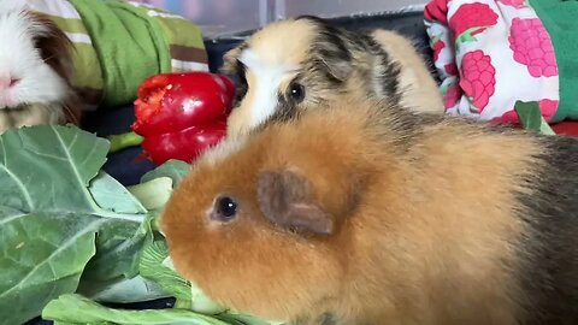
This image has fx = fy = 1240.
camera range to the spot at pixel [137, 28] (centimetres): 106.5
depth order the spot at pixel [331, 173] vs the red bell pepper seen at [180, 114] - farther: red bell pepper seen at [180, 114]
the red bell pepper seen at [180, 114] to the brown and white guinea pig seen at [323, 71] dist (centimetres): 11.3
